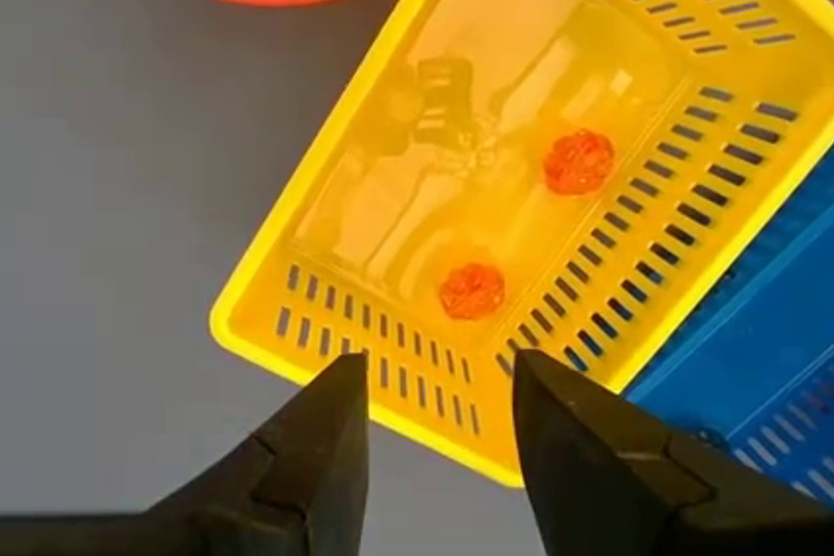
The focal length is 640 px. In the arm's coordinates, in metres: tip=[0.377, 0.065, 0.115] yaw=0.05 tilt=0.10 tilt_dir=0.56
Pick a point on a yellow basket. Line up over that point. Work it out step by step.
Yellow basket: pixel (399, 164)
Where the gripper would land: (377, 235)
Gap right in the picture: about 0.007 m
Gap up in the picture: about 0.025 m
Picture right, in the arm's axes = (cos(yaw), sin(yaw)) = (cos(0.05), sin(0.05)) = (0.999, 0.050)
Picture up, in the arm's axes = (-sin(yaw), cos(yaw)) = (-0.050, 0.999)
Move = gap right * picture right + gap up * picture up = 0.007 * (0.999, 0.050) + 0.025 * (-0.050, 0.999) = (0.006, 0.025) m
Goal = tip + move = (0.377, 0.065) + (0.006, 0.025) = (0.383, 0.090) m
Distance to move = sqrt(0.006^2 + 0.025^2) = 0.026 m
Already lined up (within 0.02 m)? 0.026 >= 0.02, so no
